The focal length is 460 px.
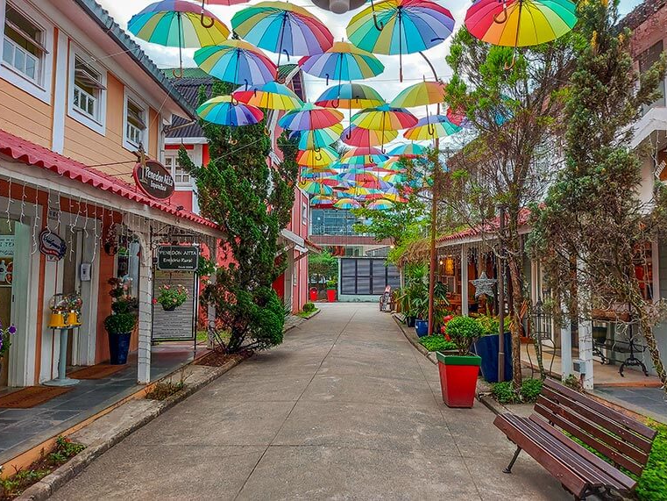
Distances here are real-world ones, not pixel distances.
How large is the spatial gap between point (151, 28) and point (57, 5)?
1.51m

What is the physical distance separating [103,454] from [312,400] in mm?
2816

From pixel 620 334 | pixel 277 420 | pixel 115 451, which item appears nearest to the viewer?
pixel 115 451

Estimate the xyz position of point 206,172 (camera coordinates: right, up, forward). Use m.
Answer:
(-2.61, 1.60, 9.53)

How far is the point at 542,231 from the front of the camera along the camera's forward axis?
5.27m

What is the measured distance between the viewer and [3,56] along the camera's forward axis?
5964mm

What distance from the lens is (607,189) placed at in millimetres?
4570

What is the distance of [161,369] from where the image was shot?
846cm

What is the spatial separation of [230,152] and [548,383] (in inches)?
310

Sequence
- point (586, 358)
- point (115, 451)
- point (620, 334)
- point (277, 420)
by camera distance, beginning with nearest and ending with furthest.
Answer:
point (115, 451) → point (277, 420) → point (586, 358) → point (620, 334)

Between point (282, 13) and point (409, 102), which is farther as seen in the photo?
point (409, 102)

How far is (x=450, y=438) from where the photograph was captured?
537 centimetres

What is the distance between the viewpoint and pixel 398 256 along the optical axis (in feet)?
64.5

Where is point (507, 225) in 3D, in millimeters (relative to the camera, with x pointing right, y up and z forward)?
(2714, 396, 7242)

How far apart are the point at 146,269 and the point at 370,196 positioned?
16.6 metres

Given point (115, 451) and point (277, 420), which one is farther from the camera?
point (277, 420)

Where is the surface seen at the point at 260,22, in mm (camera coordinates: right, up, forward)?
(-1061, 3321, 6770)

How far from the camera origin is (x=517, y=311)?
7.10 meters

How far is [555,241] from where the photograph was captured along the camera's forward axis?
518 centimetres

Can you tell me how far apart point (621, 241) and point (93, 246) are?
8.55 meters

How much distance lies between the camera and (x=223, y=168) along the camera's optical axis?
10219 millimetres

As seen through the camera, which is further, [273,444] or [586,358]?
[586,358]

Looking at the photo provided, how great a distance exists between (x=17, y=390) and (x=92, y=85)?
5.05 metres
